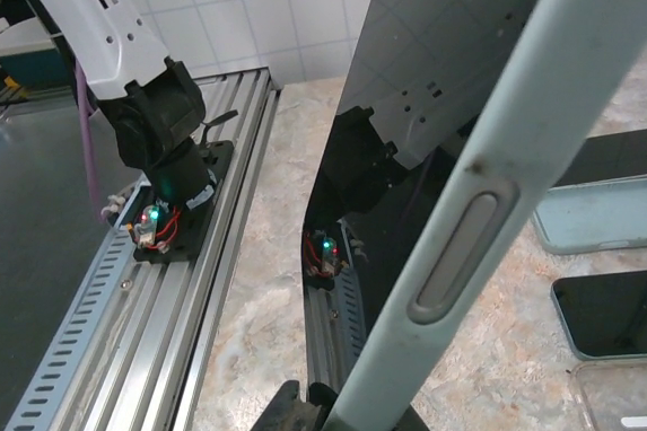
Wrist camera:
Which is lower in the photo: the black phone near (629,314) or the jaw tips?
the jaw tips
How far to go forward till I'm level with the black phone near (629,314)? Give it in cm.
around 19.0cm
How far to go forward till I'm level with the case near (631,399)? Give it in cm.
around 14.0cm
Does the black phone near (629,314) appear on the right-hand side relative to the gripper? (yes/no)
yes
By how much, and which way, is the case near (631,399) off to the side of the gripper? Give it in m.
right: 0.190m
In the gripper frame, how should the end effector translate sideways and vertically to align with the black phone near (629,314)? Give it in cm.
right: 21.0cm, down: 11.0cm
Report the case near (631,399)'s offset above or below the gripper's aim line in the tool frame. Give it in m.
down: 0.141m
